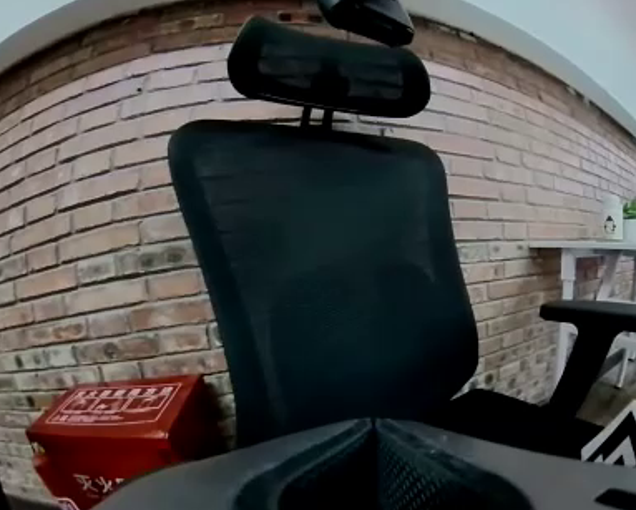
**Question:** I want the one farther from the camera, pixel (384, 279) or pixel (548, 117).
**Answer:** pixel (548, 117)

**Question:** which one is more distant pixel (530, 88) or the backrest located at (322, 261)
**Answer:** pixel (530, 88)

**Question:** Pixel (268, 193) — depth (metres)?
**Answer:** 0.434 m

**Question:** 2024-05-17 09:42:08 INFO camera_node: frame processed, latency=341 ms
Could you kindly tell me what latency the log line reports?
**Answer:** 341 ms

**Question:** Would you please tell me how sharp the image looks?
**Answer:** Somewhat soft and blurry

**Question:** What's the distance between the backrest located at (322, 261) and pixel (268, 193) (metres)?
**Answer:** 0.149 m

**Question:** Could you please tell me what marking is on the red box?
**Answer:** It has white writing in Chinese characters, with some of it inside a white outline on top.

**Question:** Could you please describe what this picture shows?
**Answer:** A black office chair with a headrest stands in front of a brick wall, with a red box on the left and a white table on the right.

